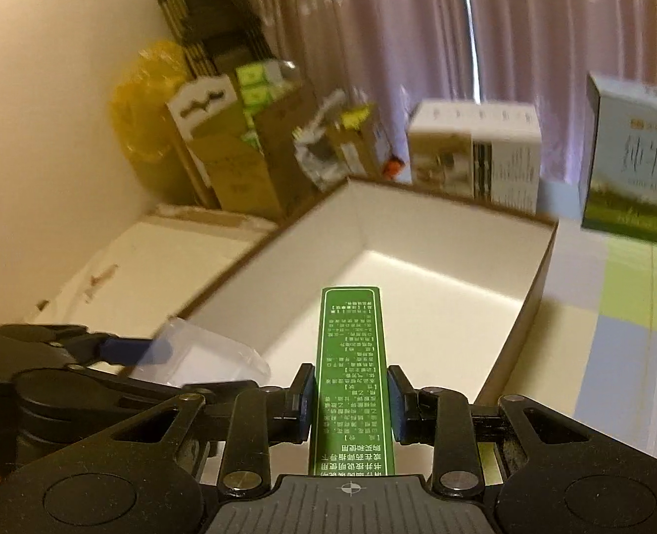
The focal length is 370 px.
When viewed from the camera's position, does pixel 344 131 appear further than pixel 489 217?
Yes

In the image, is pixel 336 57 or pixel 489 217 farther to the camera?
pixel 336 57

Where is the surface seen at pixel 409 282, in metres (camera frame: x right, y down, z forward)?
(0.093, 0.017, 0.422)

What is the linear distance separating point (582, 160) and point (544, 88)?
87.2 centimetres

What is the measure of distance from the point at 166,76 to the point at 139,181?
46.4cm

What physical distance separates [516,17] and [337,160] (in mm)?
828

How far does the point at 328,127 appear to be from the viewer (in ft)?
3.398

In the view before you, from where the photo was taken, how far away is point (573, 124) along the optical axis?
42.14 inches

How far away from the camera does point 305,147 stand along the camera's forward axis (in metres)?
1.031

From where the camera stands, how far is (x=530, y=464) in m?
0.054

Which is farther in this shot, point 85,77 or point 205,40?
point 205,40

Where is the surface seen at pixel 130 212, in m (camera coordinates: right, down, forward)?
(-0.836, -0.238, 1.395)

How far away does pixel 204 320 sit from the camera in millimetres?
315

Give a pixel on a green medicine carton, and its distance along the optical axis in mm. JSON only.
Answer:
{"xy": [351, 378], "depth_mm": 122}

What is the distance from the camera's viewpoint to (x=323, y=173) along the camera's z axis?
1057 mm

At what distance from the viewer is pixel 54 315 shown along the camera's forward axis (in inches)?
42.30

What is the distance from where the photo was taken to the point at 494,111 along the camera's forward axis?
447 millimetres

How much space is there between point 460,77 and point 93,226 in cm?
153.2
